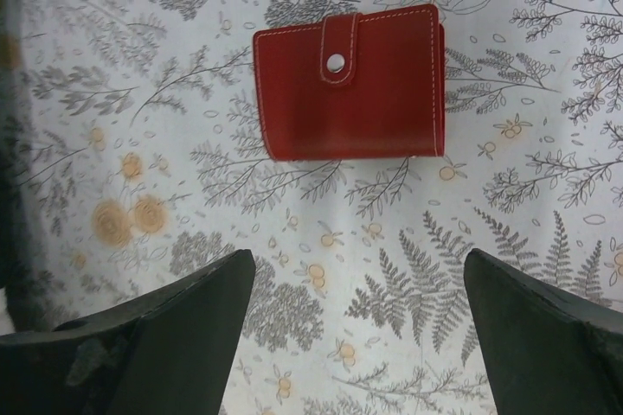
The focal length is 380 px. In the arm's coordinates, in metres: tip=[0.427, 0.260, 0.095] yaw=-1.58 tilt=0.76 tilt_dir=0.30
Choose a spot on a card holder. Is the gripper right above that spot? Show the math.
Card holder: pixel (350, 84)
Spot straight below the gripper: (398, 219)
Offset right in the picture ≈ -0.022 m
Offset up in the picture ≈ 0.077 m
Picture right, in the arm's axes = (cos(yaw), sin(yaw)) = (cos(-1.58), sin(-1.58)) = (-0.009, -1.000)
Picture up, in the arm's axes = (-sin(yaw), cos(yaw)) = (1.000, -0.009)
Move = offset right * picture right + offset up * picture up = -0.022 * (-0.009, -1.000) + 0.077 * (1.000, -0.009) = (0.077, 0.021) m
New position = tip + move = (0.427, 0.260) + (0.077, 0.021) = (0.504, 0.281) m
Length of the move = sqrt(0.077^2 + 0.021^2) = 0.080 m
Lined up (within 0.02 m)? 0.080 >= 0.02, so no
